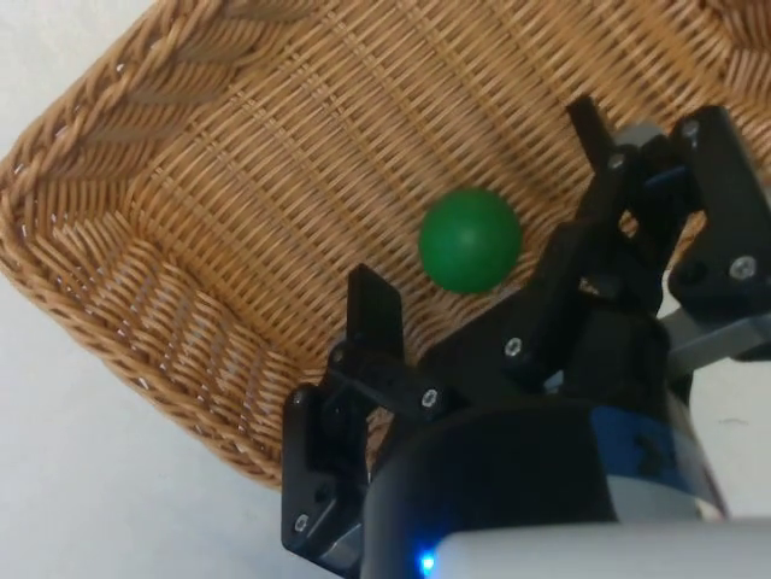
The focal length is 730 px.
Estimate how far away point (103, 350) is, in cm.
30.7
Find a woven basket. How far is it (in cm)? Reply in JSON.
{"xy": [253, 147], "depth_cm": 31.6}
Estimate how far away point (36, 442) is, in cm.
40.8
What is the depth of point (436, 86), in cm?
30.1
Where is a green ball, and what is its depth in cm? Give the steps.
Position in the image: (470, 244)
Endpoints: (470, 188), (470, 292)
Size in the image = 292 - 188 = 104 px
True size ≈ 4.5 cm
Distance from the camera = focal length × true size / size in the image = 730 × 4.5 / 104 = 31.6 cm
